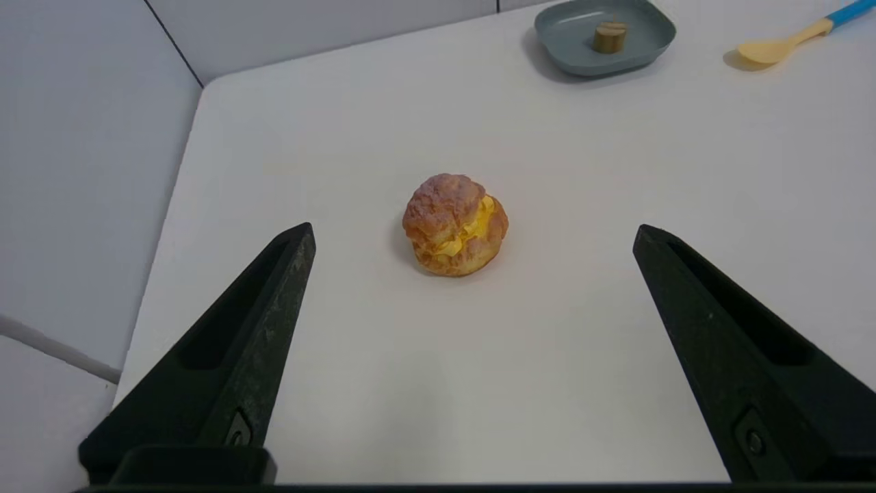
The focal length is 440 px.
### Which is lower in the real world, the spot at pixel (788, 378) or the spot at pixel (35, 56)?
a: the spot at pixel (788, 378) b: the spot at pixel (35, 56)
b

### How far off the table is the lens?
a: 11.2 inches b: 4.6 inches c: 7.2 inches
a

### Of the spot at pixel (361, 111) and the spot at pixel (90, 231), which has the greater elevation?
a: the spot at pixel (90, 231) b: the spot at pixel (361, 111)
a

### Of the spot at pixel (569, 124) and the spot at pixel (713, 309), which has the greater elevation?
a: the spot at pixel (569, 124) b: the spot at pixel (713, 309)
b

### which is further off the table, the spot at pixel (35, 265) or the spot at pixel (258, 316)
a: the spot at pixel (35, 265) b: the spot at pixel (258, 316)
b

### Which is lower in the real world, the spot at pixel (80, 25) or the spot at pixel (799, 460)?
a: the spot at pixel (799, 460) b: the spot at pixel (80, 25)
b

